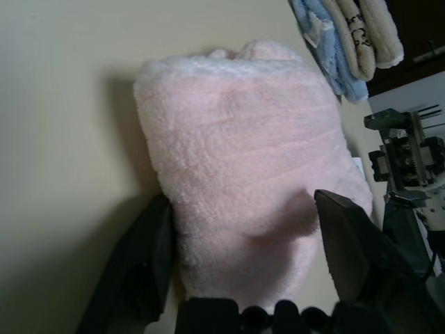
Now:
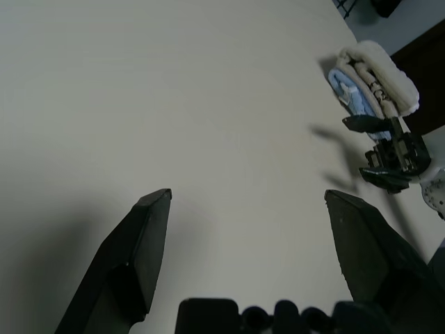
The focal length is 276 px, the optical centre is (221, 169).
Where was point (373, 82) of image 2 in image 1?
[355, 16]
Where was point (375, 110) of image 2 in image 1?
[348, 58]
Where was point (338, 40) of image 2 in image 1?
out of view
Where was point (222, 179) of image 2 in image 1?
hidden
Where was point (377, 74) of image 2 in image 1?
[364, 4]
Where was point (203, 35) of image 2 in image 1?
out of view
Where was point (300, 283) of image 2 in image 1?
out of view
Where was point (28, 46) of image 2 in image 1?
out of view
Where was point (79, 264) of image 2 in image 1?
out of view
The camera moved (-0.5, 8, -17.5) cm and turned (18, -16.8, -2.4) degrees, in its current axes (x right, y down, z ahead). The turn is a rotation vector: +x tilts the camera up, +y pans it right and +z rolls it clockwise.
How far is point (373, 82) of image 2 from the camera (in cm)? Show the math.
Same point in image 1: (355, 16)
Lens distortion: small
Corrected for the turn = (355, 16) rotated by (-18, 16.8, 2.4) degrees = (455, 104)
Disparity in x = 455 - 373 = 82 px
Pixels from centre = 455 - 221 = 234 px
Depth = (focal length * move right - pixels from centre * move ahead) / disparity = (276 * (-0.5) - 234 * (-17.5)) / 82 = (-138 - (-4095)) / 82 = 3957 / 82 = 48.3 cm
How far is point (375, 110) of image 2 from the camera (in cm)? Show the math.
Same point in image 1: (348, 58)
Lens distortion: small
Corrected for the turn = (348, 58) rotated by (-18, 16.8, 2.4) degrees = (453, 146)
Disparity in x = 453 - 375 = 78 px
Pixels from centre = 453 - 221 = 232 px
Depth = (focal length * move right - pixels from centre * move ahead) / disparity = (276 * (-0.5) - 232 * (-17.5)) / 78 = (-138 - (-4060)) / 78 = 3922 / 78 = 50.3 cm
